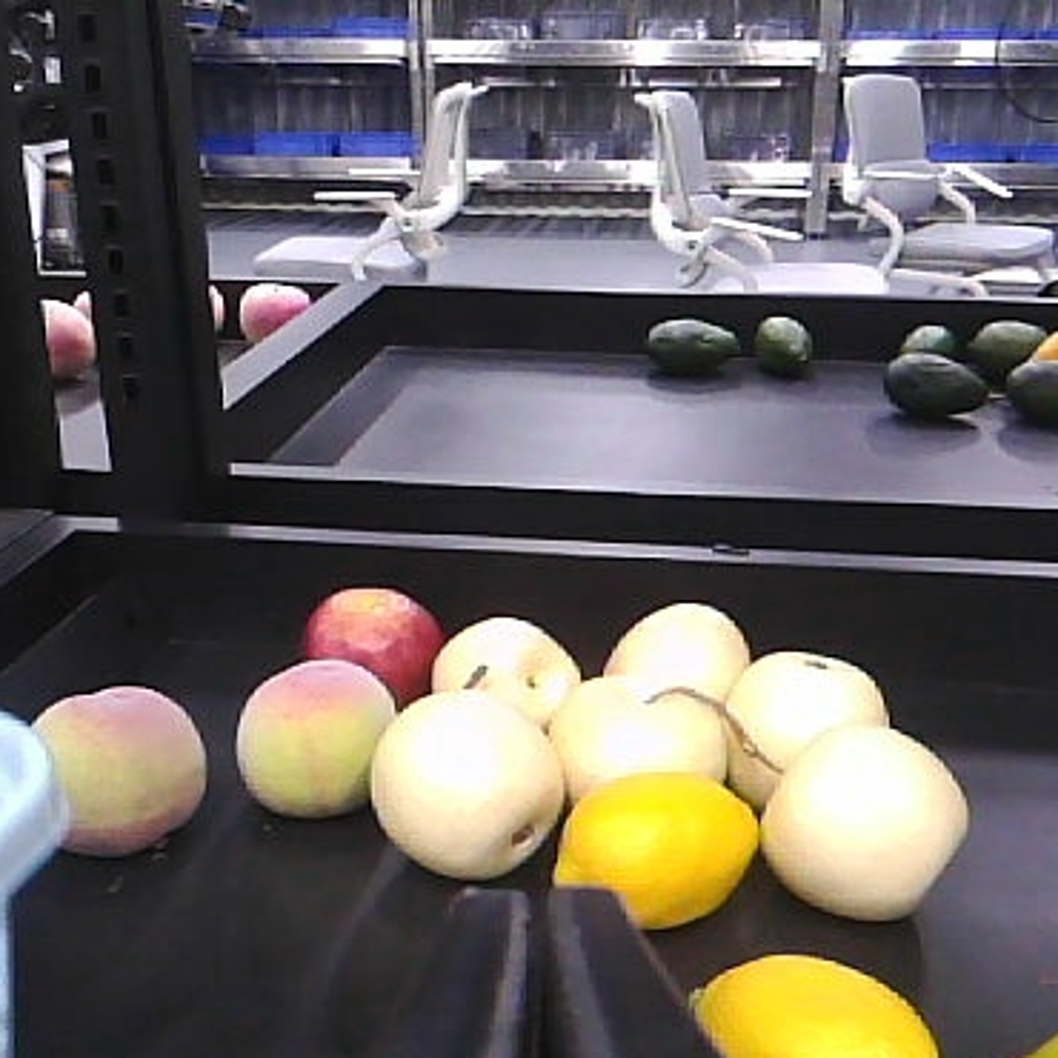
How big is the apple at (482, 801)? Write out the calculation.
Actual size: about 8.3 cm
Endpoints: (398, 717), (531, 850)
Size in the image = sqrt((531 - 398)^2 + (850 - 717)^2) = 188 px
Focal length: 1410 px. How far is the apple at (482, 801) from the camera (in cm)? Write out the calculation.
Depth = focal length * actual size / size in the image = 1410 * 8.3 / 188 = 62.3 cm
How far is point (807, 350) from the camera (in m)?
1.481
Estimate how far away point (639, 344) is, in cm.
157.1
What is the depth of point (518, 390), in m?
1.422
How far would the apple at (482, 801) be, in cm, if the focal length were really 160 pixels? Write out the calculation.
Depth = focal length * actual size / size in the image = 160 * 8.3 / 188 = 7.1 cm
